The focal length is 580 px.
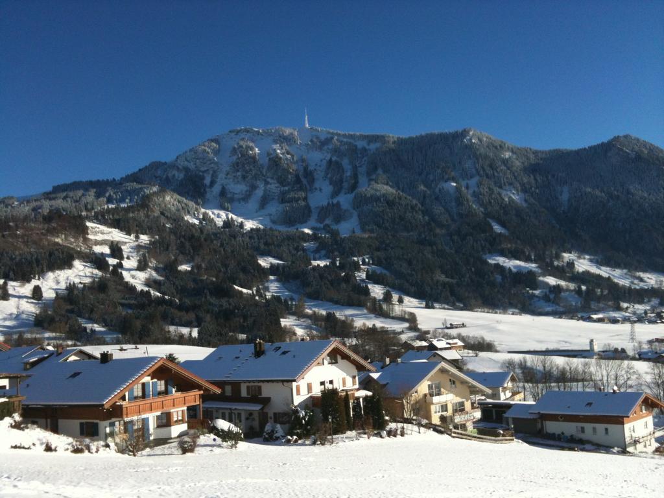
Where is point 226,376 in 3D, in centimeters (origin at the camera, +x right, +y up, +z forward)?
(-726, -878, 3997)

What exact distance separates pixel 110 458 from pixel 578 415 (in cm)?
3648

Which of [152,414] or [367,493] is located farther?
[152,414]

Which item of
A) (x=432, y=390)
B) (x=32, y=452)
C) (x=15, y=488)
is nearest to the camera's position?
(x=15, y=488)

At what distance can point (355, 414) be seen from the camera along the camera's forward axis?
37.6 meters

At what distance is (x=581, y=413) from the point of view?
45.8 metres

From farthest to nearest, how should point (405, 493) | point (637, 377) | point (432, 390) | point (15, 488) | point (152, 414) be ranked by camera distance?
point (637, 377) > point (432, 390) > point (152, 414) > point (405, 493) > point (15, 488)

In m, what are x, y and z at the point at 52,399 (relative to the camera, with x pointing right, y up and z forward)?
(-14.48, -7.79, 30.08)

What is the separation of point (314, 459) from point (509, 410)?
3114 centimetres

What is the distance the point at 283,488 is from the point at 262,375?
20.2 m

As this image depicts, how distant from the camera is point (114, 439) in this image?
2781 cm

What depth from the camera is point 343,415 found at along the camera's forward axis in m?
34.3

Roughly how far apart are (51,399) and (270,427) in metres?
11.9

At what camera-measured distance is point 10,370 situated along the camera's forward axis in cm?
3806

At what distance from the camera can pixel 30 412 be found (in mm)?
30625

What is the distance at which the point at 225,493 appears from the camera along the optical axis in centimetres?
1706

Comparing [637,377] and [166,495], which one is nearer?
[166,495]

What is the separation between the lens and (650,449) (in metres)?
45.0

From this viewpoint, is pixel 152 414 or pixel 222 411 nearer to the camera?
pixel 152 414

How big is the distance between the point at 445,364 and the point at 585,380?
37.2 m

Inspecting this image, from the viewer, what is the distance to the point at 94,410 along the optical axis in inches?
1121

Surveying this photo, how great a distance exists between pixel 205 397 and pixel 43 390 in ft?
39.3

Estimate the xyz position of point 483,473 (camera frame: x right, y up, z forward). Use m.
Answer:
(6.34, -9.38, 24.28)
